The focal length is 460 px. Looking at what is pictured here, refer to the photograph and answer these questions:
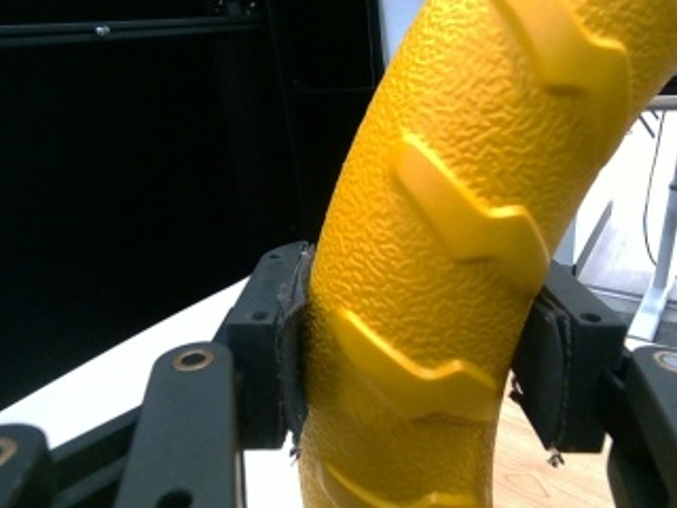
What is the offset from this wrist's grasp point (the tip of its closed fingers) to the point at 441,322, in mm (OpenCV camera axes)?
(0, 4, -42)

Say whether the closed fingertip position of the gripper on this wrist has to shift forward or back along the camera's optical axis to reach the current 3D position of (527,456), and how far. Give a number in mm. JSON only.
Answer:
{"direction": "forward", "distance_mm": 233}

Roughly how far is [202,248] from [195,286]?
12.2cm

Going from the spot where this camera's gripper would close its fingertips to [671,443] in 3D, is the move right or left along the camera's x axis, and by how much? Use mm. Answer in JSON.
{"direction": "right", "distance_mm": 25}

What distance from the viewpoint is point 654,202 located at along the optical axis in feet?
5.23

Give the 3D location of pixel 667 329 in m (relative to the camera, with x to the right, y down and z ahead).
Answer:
(1.107, 0.253, 1.476)

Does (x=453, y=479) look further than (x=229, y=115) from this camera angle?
No

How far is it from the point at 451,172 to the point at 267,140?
1.56 metres

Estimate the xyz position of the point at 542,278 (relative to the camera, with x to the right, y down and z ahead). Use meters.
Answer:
(0.033, 0.004, 0.073)

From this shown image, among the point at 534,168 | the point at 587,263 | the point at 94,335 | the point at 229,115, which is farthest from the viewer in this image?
the point at 587,263

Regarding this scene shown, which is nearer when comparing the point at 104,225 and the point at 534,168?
the point at 534,168

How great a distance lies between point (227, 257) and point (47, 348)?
556 mm

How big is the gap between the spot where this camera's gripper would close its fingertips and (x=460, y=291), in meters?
0.04

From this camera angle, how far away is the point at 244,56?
1.42 m

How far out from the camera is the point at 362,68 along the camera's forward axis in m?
1.38

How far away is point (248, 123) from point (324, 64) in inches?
12.05

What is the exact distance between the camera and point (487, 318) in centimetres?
7.1

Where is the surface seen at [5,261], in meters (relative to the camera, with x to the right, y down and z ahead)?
(-0.768, 0.017, 1.102)

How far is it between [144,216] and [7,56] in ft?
1.53

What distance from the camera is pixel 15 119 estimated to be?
41.54 inches

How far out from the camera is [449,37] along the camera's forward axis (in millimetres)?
62

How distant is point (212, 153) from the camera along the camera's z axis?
1438mm

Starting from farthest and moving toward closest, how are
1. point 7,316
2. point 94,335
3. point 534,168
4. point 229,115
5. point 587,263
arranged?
1. point 587,263
2. point 229,115
3. point 94,335
4. point 7,316
5. point 534,168

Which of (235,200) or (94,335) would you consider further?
(235,200)

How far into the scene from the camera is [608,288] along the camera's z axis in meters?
1.70

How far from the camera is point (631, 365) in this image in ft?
0.22

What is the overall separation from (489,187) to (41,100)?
127.7 centimetres
